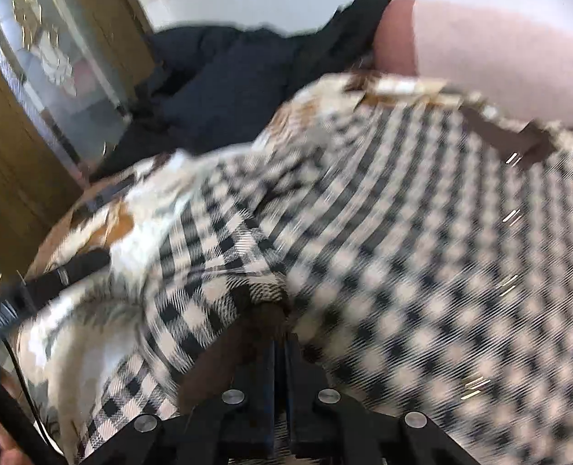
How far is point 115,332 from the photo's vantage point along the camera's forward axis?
0.727ft

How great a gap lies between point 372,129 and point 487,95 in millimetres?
281

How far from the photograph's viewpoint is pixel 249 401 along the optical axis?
0.244 ft

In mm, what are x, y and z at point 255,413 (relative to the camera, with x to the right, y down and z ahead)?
(-9, 53, 69)

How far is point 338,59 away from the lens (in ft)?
1.51

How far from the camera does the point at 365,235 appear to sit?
0.729ft

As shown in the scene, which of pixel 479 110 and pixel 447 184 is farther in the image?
pixel 479 110

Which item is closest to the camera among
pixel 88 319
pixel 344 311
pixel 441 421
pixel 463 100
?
pixel 441 421

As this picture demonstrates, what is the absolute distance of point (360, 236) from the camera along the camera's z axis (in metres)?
0.22

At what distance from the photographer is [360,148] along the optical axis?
0.31 meters

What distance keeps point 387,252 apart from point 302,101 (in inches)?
14.15

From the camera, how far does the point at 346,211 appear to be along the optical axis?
0.25 metres

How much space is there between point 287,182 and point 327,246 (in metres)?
0.08

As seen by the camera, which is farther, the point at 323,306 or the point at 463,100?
the point at 463,100

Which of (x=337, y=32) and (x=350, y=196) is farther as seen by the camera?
(x=337, y=32)

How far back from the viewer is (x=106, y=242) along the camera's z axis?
1.065 feet

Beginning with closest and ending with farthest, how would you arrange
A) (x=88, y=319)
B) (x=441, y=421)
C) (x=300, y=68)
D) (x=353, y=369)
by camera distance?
(x=441, y=421), (x=353, y=369), (x=88, y=319), (x=300, y=68)

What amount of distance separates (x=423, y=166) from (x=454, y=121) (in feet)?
0.30

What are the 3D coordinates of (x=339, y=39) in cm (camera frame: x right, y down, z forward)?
(10.7, -38.8, 45.5)

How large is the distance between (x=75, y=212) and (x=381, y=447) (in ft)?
2.08

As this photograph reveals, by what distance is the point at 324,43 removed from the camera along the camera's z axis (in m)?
0.47

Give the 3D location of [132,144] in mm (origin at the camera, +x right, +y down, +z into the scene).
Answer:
(-343, -211, 547)

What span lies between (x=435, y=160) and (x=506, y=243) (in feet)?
0.43
